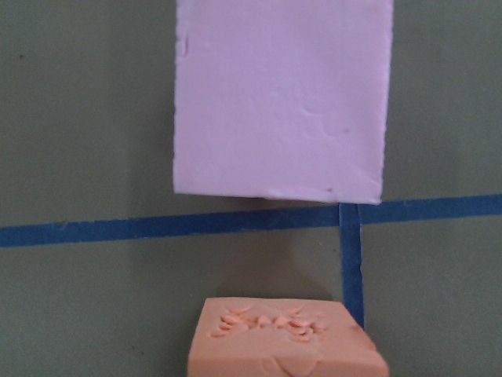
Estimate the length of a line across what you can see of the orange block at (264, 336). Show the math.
Real size ≈ 6.1 cm
Edge pixels: (194, 336), (368, 336)
Size in pixels = 368 - 194 = 174 px
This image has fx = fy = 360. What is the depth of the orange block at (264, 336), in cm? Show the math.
Distance = focal length * real size / size in pixels = 360 * 6.1 / 174 = 12.6 cm
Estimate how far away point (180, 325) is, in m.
0.171
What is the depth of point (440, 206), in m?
0.167
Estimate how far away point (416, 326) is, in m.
0.172
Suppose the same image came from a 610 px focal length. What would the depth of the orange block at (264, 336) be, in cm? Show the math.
Distance = focal length * real size / size in pixels = 610 * 6.1 / 174 = 21.4 cm
